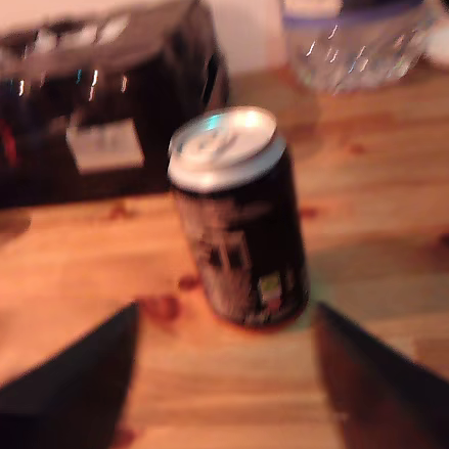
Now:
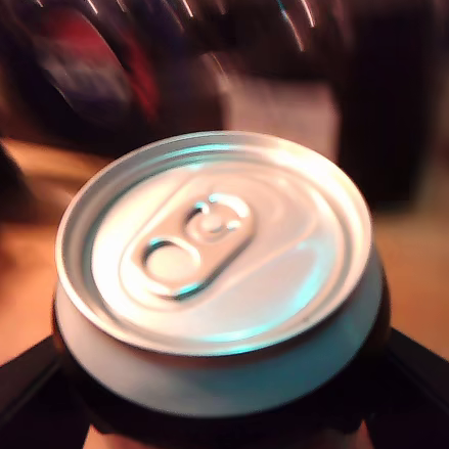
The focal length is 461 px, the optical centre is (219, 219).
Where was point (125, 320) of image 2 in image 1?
moved
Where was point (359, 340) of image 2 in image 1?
on the gripper
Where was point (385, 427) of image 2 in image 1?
on the gripper
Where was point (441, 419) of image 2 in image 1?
on the gripper
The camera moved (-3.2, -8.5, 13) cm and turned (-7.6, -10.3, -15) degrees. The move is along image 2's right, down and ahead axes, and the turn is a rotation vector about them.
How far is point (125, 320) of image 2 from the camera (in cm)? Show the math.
In image 1: it moved, so can't triangulate
Estimated depth ≈ 6.8 cm
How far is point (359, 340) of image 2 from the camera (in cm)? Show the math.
In image 1: it moves with the camera, so can't triangulate
Estimated depth ≈ 7.2 cm
